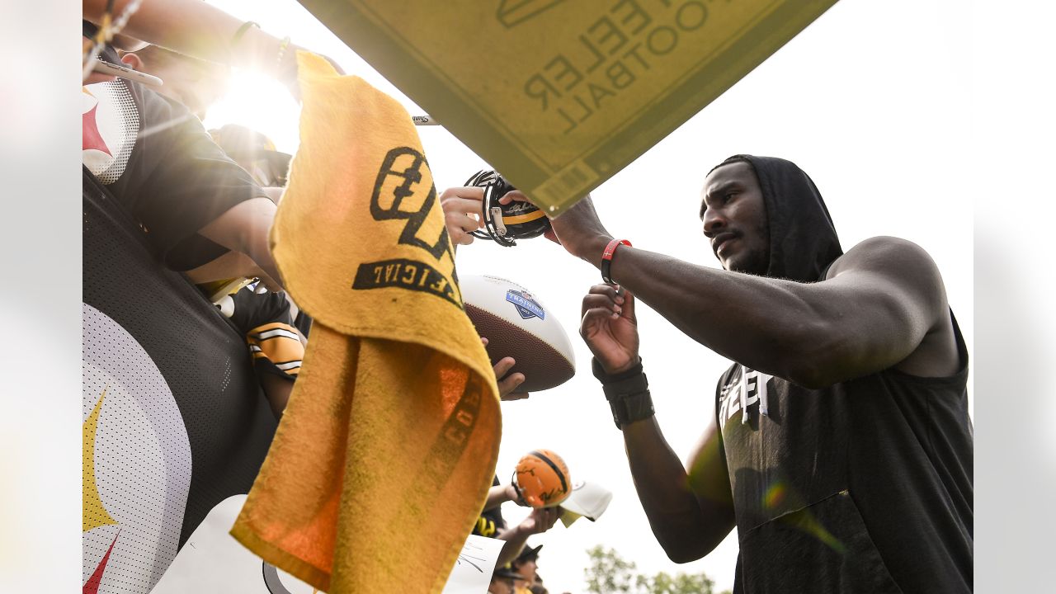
The nearer to the camera, of the black mini helmet @ column 506, row 214 and the football, is the black mini helmet.
From the lens, the yellow terrible towel is about 84.7 cm away.
Checking point column 912, row 436 against point column 410, row 14, the one with less depth is point column 410, row 14.
